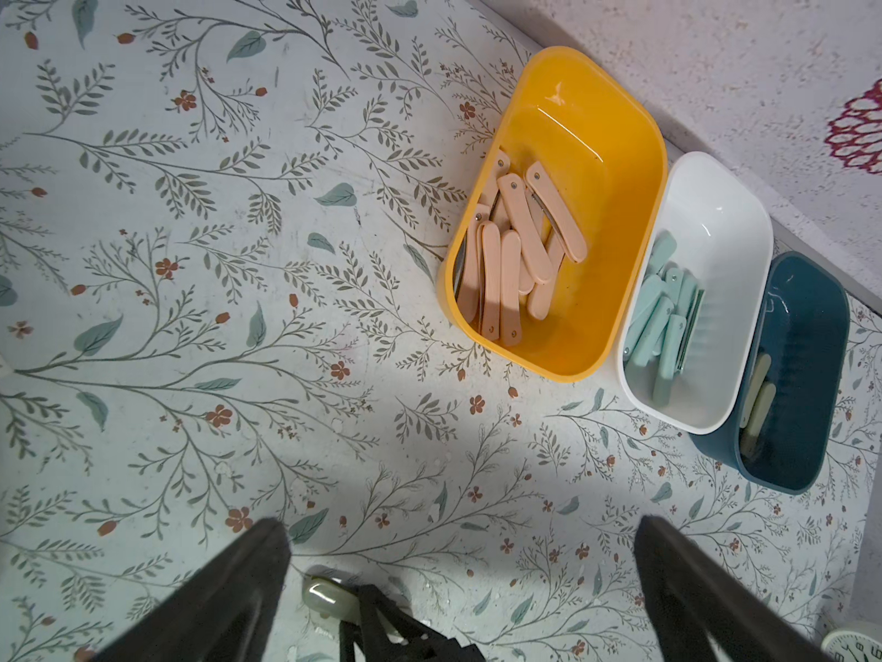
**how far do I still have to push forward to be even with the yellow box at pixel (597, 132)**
34.7 cm

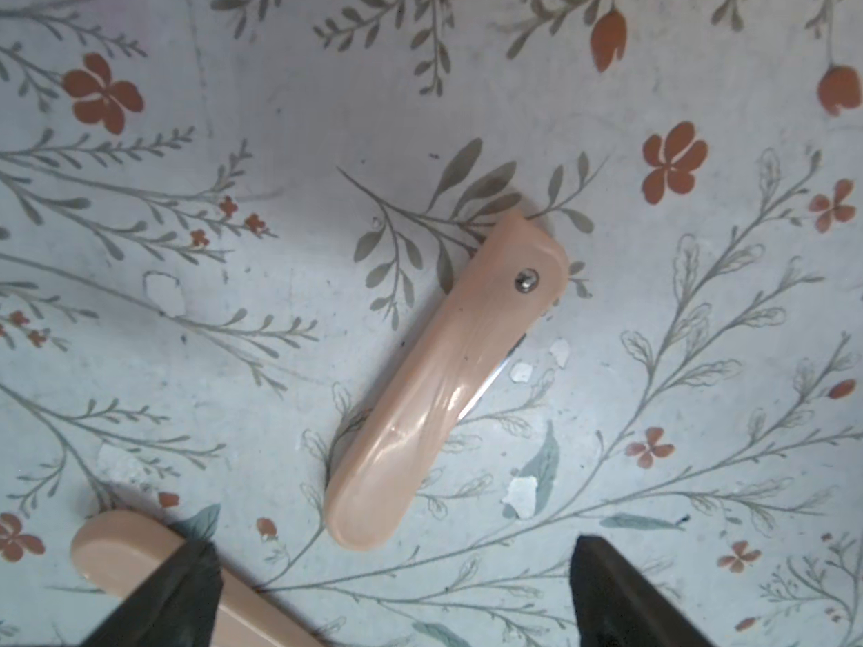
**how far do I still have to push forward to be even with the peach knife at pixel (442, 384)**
3.6 cm

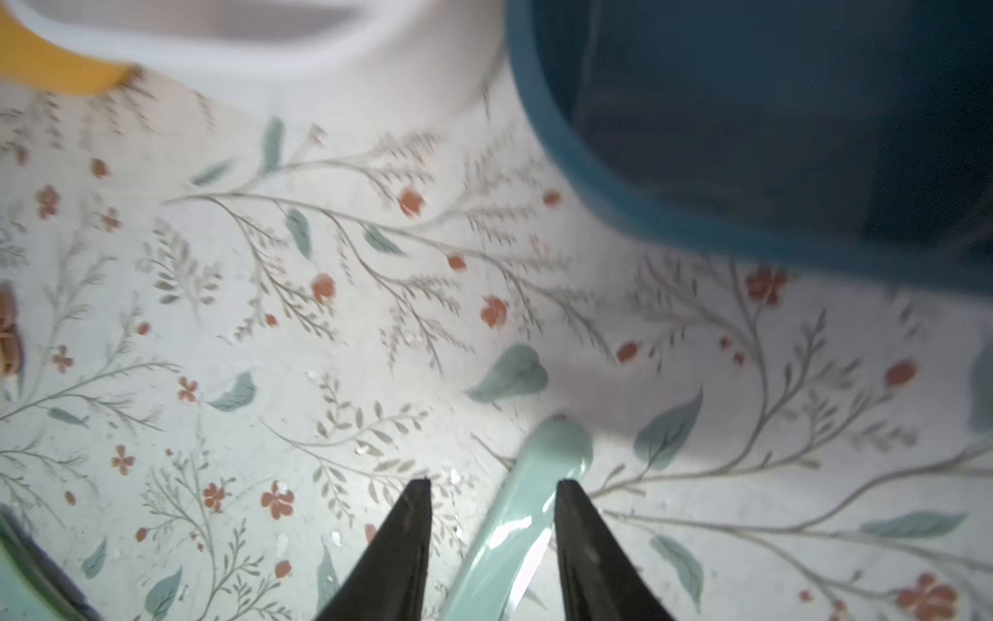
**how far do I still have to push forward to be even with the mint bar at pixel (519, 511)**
2.6 cm

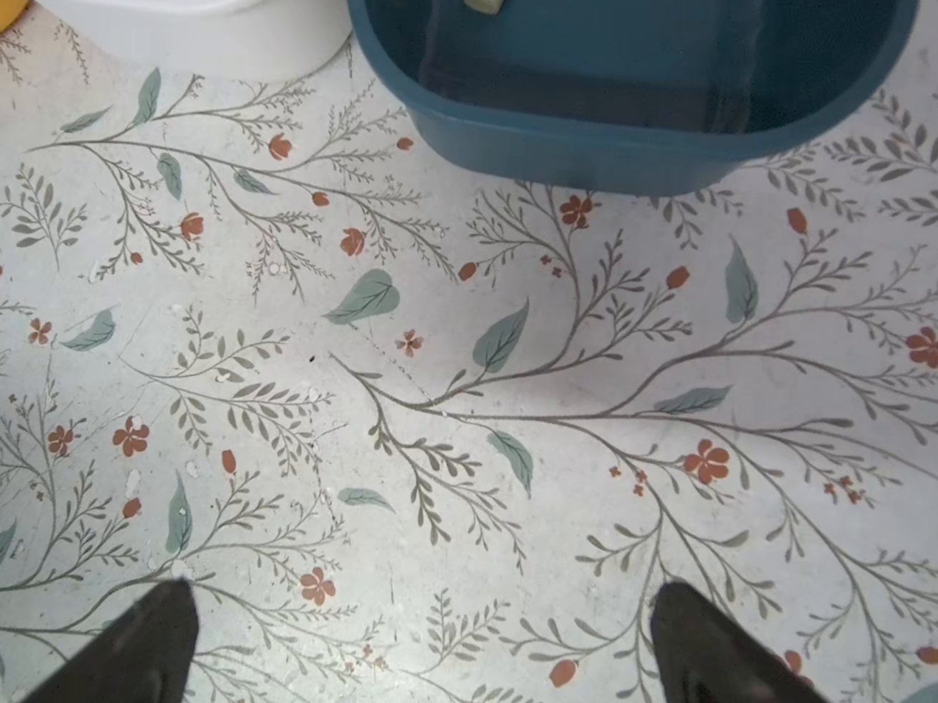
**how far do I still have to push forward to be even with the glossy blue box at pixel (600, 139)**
8.7 cm

